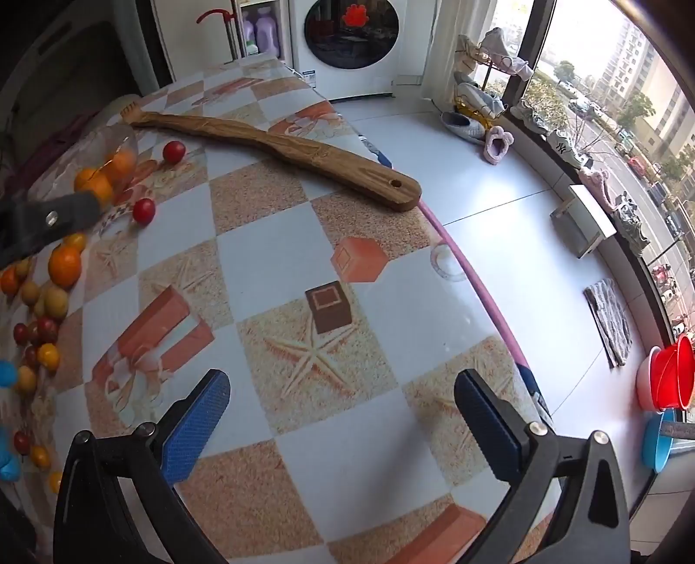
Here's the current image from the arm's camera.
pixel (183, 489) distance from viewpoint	9.6cm.
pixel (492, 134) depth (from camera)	98.9cm.
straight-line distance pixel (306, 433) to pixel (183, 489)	8.1cm.
